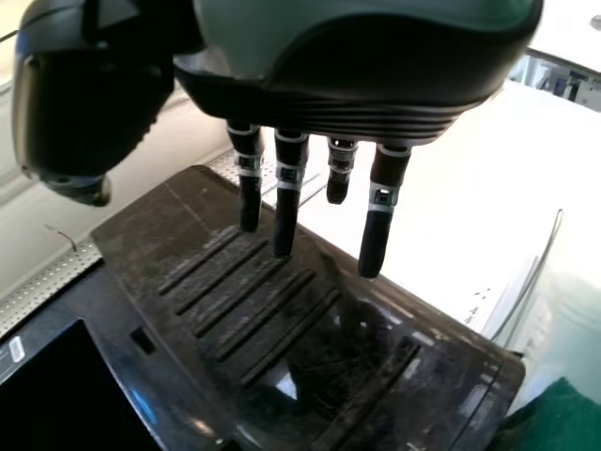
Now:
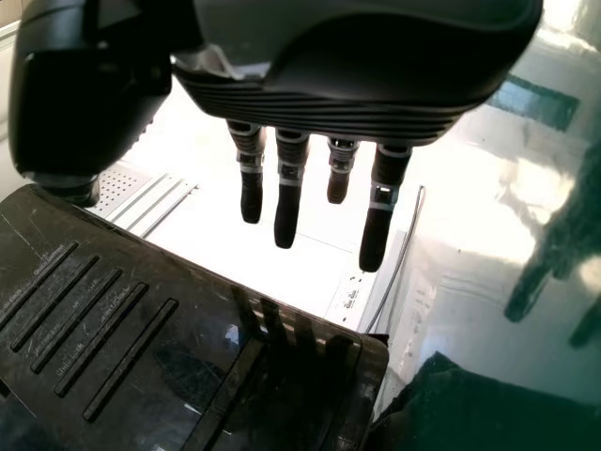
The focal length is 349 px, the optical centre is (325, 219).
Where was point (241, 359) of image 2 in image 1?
[396, 352]
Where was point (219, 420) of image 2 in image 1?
[368, 404]
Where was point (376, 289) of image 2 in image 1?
[498, 305]
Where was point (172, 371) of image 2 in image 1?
[330, 354]
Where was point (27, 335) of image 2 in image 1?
[192, 302]
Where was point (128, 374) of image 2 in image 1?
[289, 350]
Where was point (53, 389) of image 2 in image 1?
[213, 354]
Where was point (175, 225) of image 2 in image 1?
[314, 213]
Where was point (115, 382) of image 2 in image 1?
[275, 356]
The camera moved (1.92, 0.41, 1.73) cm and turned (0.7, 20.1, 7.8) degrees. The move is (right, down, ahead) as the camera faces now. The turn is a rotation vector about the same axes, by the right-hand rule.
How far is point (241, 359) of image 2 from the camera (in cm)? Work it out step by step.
In image 1: (396, 352)
Lens distortion: too large to triangulate
Estimated depth ≈ 12.6 cm
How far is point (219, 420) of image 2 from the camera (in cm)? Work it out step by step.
In image 1: (368, 404)
Lens distortion: too large to triangulate
Estimated depth ≈ 10.7 cm
